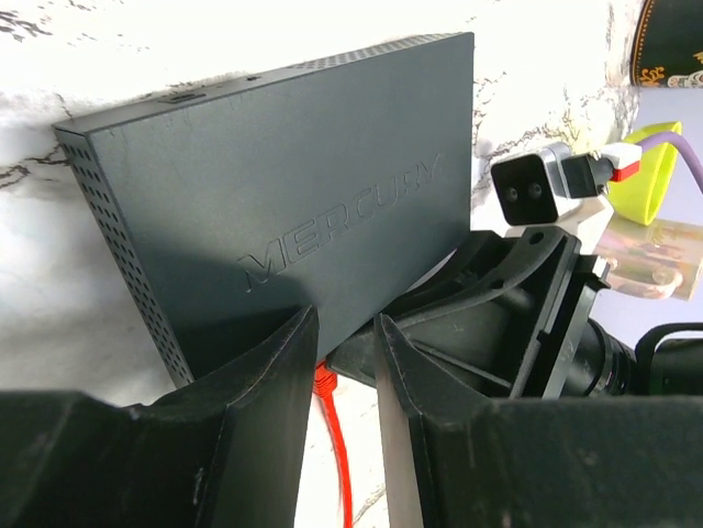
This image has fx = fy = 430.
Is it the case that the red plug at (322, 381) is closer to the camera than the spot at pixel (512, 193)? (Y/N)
Y
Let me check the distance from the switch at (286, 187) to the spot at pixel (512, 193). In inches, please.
It comes to 6.8in.
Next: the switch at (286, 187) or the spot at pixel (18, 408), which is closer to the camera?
That would be the spot at pixel (18, 408).
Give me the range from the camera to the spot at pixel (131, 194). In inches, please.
The camera is 3.8in from the spot at pixel (131, 194).
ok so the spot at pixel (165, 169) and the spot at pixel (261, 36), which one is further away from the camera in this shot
I think the spot at pixel (261, 36).
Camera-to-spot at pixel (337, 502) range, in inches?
10.0in from the camera.
